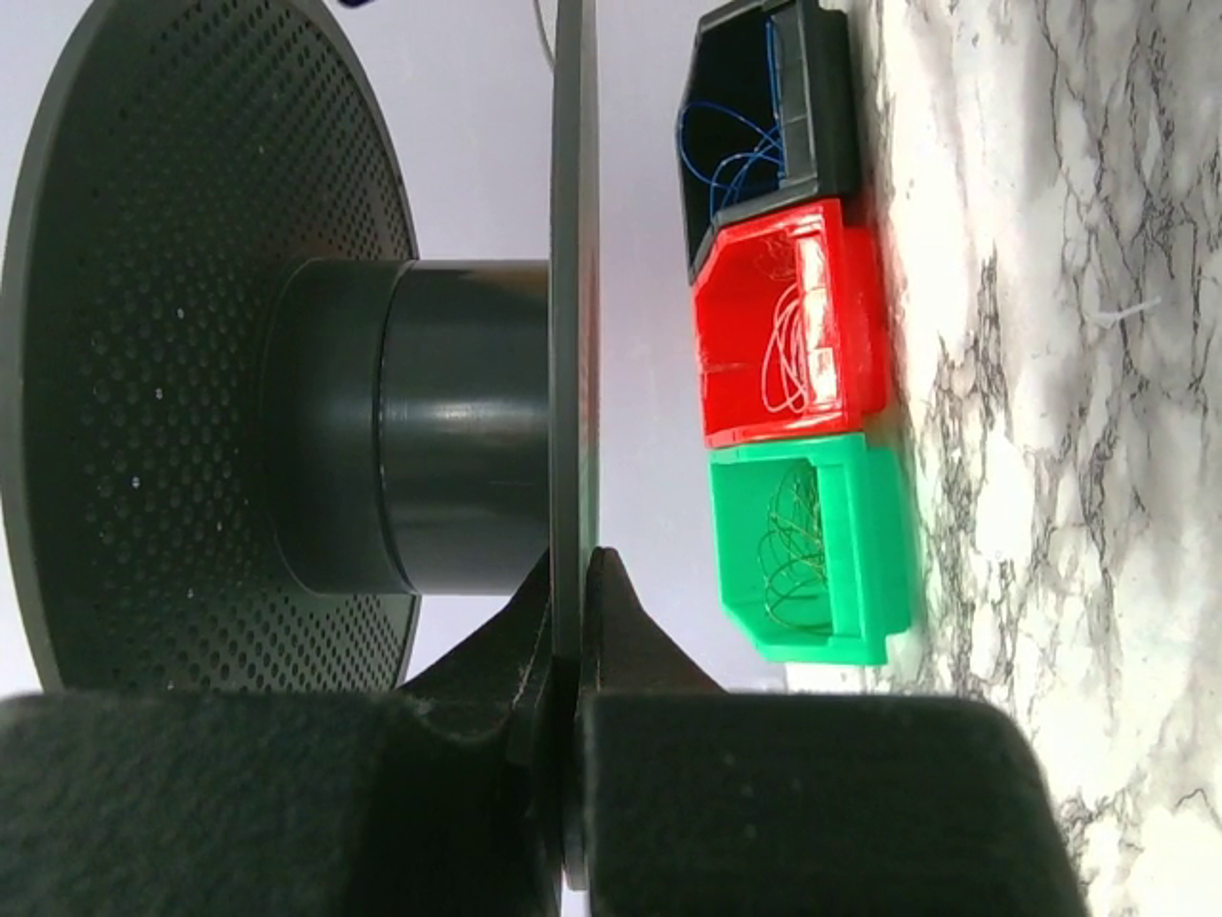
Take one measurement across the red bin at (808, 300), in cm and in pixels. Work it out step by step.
Physical size ≈ 12.1 cm
Edge pixels: (776, 213), (803, 436)
Size in the image = √((803 − 776)² + (436 − 213)²) = 225 px
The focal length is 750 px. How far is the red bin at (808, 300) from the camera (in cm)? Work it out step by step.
Distance = focal length × physical size / size in the image = 750 × 12.1 / 225 = 40.3 cm
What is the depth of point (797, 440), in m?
0.40
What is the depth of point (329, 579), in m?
0.16
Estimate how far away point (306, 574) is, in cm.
15.6
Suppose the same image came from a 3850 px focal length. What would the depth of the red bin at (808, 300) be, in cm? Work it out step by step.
Distance = focal length × physical size / size in the image = 3850 × 12.1 / 225 = 207.0 cm
